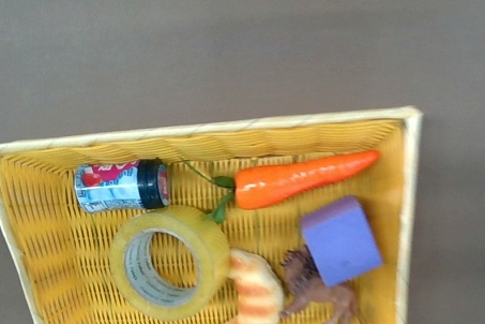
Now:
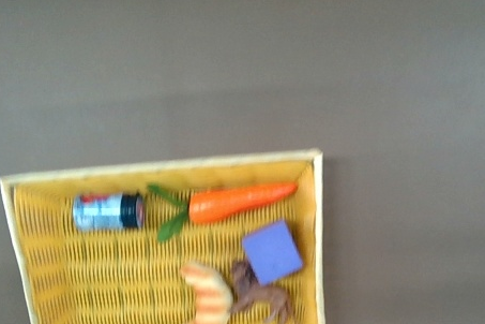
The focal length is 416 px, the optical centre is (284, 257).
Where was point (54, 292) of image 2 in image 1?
[61, 287]
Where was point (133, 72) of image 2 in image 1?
out of view
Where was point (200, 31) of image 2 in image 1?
out of view
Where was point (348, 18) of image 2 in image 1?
out of view
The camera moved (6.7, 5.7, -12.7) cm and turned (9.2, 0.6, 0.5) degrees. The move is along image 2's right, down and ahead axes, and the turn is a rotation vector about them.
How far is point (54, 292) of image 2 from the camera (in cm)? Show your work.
In image 1: (61, 287)
Lens distortion: small
Corrected for the turn = (61, 287) rotated by (-9.2, -0.6, -0.5) degrees = (50, 358)
Shift in y = 358 − 292 = 66 px
Pixels from centre = 358 − 257 = 101 px
Depth = (focal length × move down − pixels from centre × move ahead) / shift = (416 × 5.7 − 101 × (-12.7)) / 66 = (2371.2 − (-1282.7)) / 66 = 3653.9 / 66 = 55.4 cm
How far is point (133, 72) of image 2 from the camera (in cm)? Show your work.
In image 1: out of view, so can't triangulate
Estimated depth ≈ 53.0 cm
